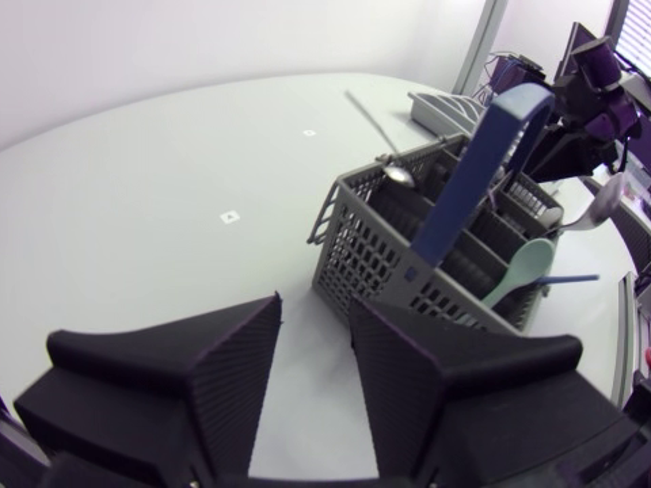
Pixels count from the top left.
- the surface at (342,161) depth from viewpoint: 43.4 cm
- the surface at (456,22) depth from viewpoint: 98.5 cm
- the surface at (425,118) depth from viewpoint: 59.1 cm
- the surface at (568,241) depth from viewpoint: 44.5 cm
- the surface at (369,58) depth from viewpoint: 83.4 cm
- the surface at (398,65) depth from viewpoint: 95.1 cm
